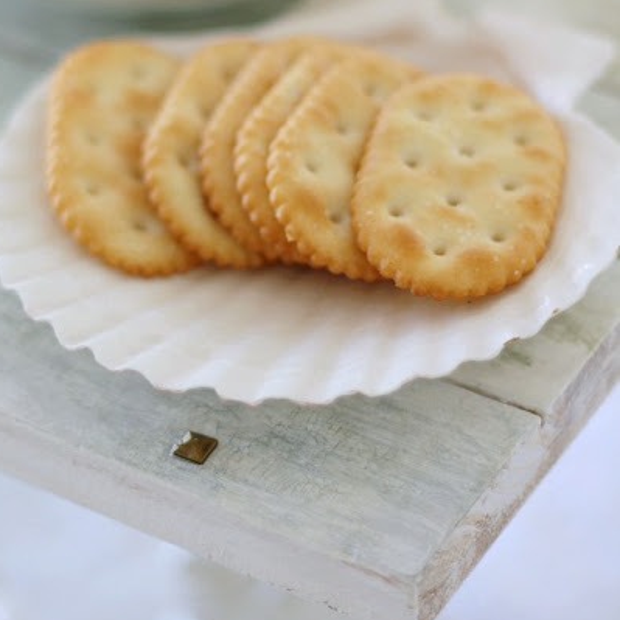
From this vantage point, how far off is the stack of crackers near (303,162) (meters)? 0.542 m
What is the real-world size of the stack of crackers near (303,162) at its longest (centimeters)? 12.3 cm
